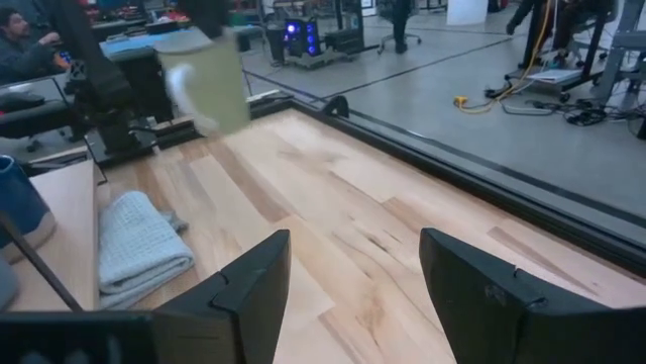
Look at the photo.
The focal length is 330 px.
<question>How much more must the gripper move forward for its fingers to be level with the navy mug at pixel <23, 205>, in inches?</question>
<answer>8.1 in</answer>
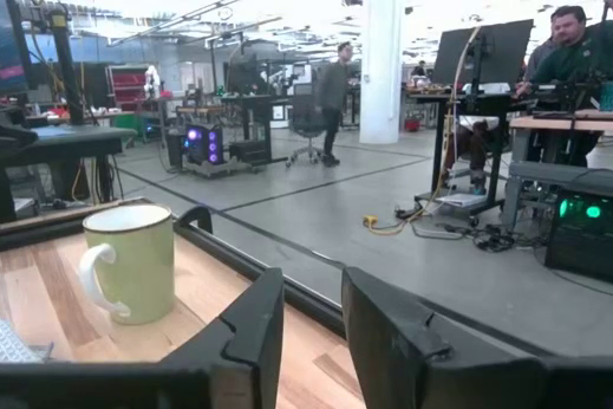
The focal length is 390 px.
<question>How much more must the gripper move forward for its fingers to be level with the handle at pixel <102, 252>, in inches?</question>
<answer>9.9 in</answer>
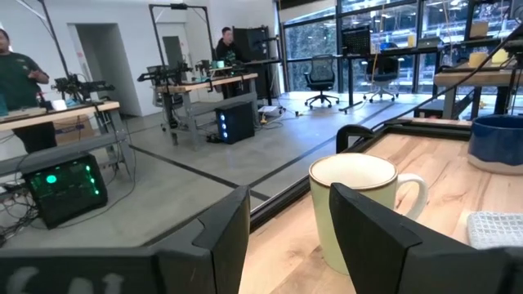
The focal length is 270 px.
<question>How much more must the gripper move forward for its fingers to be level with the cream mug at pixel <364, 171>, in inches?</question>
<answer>6.4 in</answer>
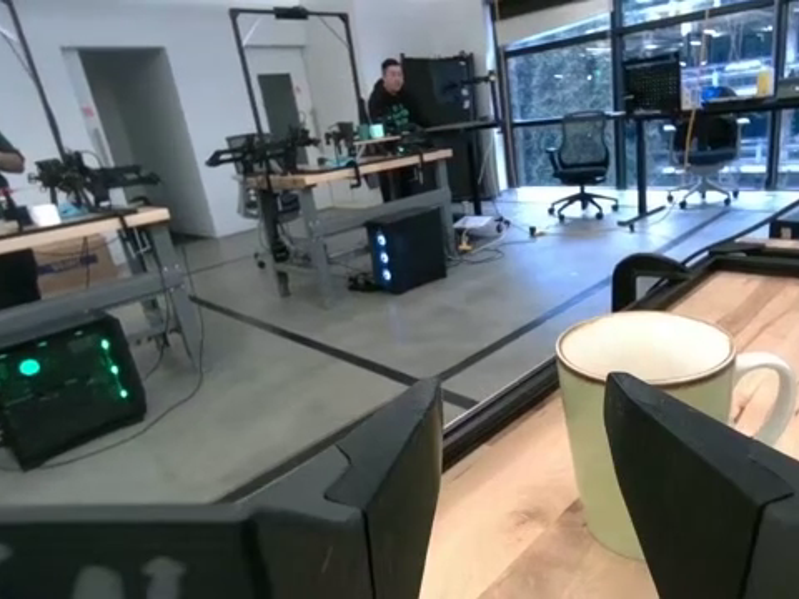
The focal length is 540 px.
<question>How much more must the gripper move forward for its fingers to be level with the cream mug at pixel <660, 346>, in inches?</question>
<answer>6.5 in</answer>
